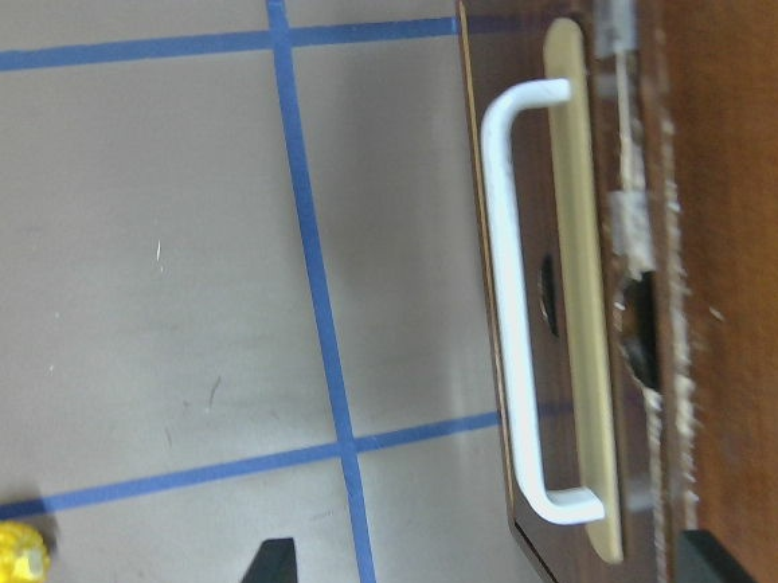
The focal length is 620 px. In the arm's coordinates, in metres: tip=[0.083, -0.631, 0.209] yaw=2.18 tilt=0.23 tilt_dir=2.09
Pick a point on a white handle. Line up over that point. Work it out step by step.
White handle: pixel (574, 504)
Spot straight below the gripper: (370, 371)
Offset right in the picture ≈ 0.059 m
Offset up in the picture ≈ -0.024 m
Picture right, in the arm's axes = (cos(yaw), sin(yaw)) = (cos(2.18), sin(2.18)) = (-0.572, 0.820)
Picture up, in the arm's axes = (-sin(yaw), cos(yaw)) = (-0.820, -0.572)
Move = offset right * picture right + offset up * picture up = 0.059 * (-0.572, 0.820) + (-0.024) * (-0.820, -0.572) = (-0.014, 0.062) m
Target = tip + move = (0.083, -0.631) + (-0.014, 0.062) = (0.069, -0.569) m
Distance to move = sqrt((-0.014)^2 + 0.062^2) = 0.064 m
Lined up before the move (within 0.02 m)? 0.064 >= 0.02, so no
